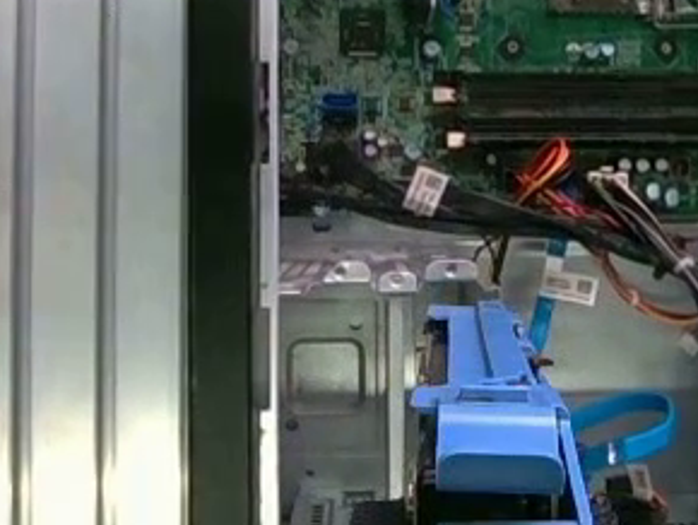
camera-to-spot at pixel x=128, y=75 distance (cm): 46
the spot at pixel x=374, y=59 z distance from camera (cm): 44
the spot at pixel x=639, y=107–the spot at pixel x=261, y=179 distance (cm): 22
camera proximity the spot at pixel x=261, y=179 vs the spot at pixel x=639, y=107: spot at pixel x=261, y=179
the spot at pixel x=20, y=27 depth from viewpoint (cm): 46
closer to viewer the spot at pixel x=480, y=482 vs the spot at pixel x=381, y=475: spot at pixel x=480, y=482
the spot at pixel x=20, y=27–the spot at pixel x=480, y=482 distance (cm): 40
